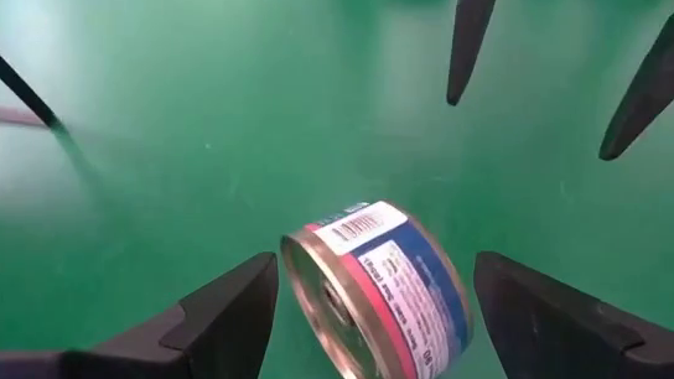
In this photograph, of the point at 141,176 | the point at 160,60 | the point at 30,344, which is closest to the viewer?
the point at 30,344

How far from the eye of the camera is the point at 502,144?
27.3 centimetres

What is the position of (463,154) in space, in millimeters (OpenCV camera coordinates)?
(86, -24, 269)

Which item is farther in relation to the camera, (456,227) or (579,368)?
(456,227)

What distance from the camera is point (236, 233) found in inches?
9.48

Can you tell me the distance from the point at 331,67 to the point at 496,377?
238 mm

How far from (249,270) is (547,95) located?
0.931 ft

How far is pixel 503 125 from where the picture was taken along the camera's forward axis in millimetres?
281

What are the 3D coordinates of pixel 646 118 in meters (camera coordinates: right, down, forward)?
(0.109, -0.025, 0.139)

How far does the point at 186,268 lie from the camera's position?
0.23m

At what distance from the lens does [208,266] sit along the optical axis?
0.23 meters

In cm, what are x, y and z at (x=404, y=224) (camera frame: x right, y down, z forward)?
(1.9, 1.0, 11.4)

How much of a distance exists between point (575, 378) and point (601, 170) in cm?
24.1

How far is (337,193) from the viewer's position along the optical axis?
0.835 feet

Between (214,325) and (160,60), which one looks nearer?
(214,325)

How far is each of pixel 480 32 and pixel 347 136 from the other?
132mm

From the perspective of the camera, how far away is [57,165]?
269 millimetres

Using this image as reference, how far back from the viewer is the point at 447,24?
1.112 feet

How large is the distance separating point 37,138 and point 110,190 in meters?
0.08

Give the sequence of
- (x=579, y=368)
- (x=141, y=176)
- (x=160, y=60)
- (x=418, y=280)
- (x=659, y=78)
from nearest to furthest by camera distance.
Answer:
(x=579, y=368), (x=418, y=280), (x=659, y=78), (x=141, y=176), (x=160, y=60)

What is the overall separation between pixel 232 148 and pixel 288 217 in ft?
0.22

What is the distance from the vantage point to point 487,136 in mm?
276
